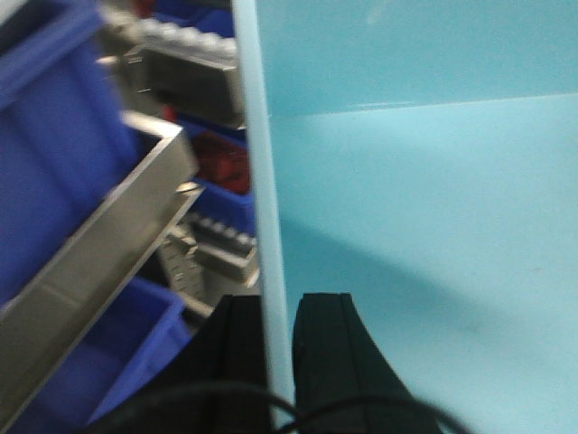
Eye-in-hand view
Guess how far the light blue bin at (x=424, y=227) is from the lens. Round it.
21 centimeters or so.
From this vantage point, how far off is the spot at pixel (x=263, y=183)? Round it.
11 centimeters, roughly.
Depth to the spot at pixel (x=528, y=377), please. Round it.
Approximately 19 centimeters.
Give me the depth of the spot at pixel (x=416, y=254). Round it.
21 centimeters or so.
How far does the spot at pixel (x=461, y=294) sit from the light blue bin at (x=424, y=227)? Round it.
~3 centimeters
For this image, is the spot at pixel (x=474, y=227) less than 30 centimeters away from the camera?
yes
